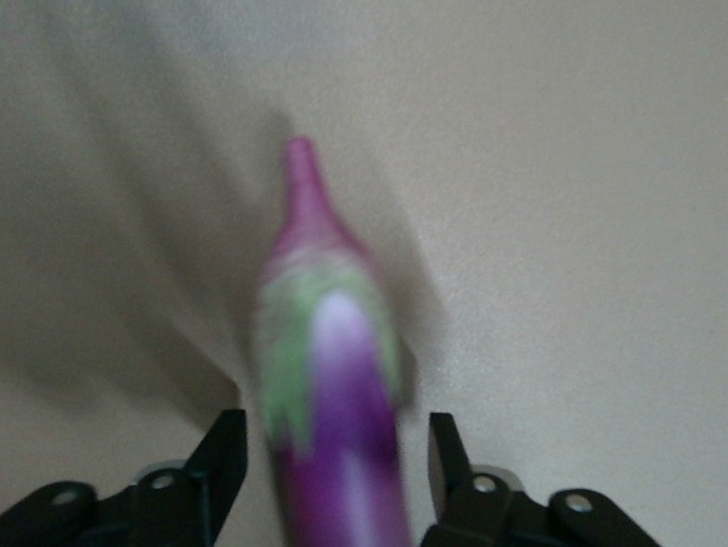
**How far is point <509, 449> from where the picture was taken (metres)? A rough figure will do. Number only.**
0.18

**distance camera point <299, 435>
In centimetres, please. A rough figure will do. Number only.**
13

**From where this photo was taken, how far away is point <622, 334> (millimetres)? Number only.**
170

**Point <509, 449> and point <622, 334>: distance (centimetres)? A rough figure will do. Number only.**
6

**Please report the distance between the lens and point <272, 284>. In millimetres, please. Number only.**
129

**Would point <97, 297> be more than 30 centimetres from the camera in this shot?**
No.

